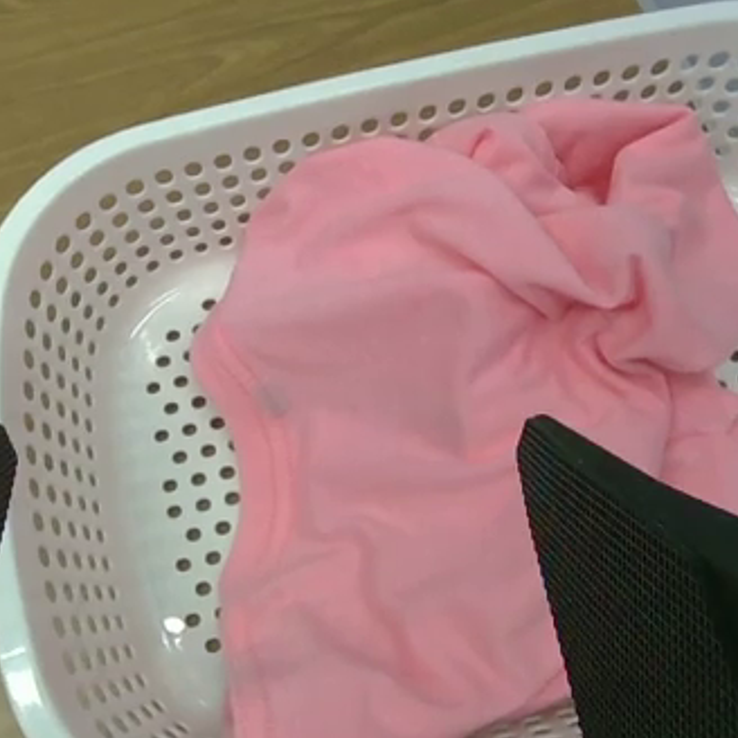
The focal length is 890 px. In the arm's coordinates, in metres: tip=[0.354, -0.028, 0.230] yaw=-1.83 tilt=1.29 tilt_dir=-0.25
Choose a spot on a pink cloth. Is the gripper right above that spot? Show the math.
Pink cloth: pixel (550, 257)
Going straight down, the gripper lands at: (307, 588)
Offset right in the image: about 0.091 m
Offset up in the image: about 0.109 m
Image right, in the arm's axes = (cos(yaw), sin(yaw)) = (cos(-1.83), sin(-1.83)) = (-0.256, -0.967)
Image up, in the arm's axes = (-sin(yaw), cos(yaw)) = (0.967, -0.256)
Move = offset right * image right + offset up * image up = 0.091 * (-0.256, -0.967) + 0.109 * (0.967, -0.256) = (0.082, -0.116) m
Goal = tip + move = (0.354, -0.028) + (0.082, -0.116) = (0.436, -0.144) m
Distance to move = sqrt(0.082^2 + (-0.116)^2) = 0.142 m
Lined up (within 0.02 m)? 0.142 >= 0.02, so no
